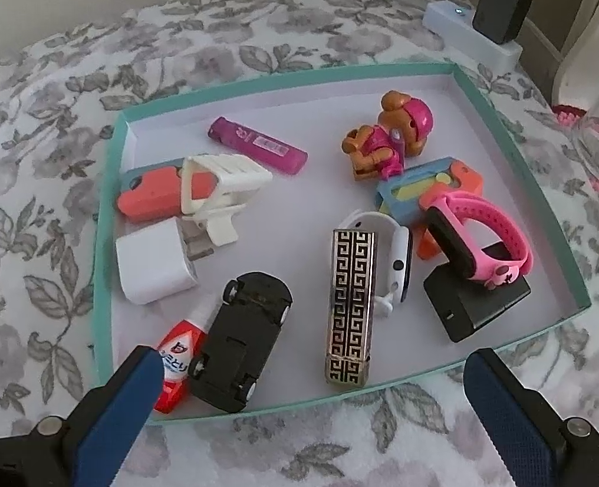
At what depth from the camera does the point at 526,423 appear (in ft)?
0.211

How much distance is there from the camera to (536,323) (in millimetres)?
197

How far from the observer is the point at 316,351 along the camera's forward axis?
199 millimetres

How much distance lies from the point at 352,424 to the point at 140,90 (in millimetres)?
343

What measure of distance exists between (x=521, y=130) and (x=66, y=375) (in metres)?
0.416

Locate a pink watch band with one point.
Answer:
(481,234)

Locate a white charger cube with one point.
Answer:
(154, 268)

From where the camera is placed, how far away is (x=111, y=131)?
29.3 cm

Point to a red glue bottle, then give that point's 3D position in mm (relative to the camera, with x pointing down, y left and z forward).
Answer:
(178, 367), at (66, 65, 178)

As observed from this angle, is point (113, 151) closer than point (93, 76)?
Yes

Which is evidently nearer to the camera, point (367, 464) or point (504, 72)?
point (367, 464)

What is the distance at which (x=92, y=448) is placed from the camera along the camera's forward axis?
62 millimetres

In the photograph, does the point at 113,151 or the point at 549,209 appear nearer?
the point at 549,209

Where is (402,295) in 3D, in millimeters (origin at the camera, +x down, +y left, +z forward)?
(29, -57, 193)

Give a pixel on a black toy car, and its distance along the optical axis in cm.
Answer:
(243, 338), 17.9 cm

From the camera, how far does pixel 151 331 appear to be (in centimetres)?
20.7

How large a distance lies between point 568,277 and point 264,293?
19.6 cm

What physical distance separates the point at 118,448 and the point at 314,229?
0.593ft

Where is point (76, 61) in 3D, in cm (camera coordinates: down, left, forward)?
(-23.4, 29.0, 36.1)

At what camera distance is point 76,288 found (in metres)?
0.225

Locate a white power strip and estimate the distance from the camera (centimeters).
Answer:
(473, 31), 30.7 centimeters

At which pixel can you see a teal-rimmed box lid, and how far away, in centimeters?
[293, 78], 26.9 centimeters

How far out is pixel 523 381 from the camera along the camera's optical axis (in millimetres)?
183
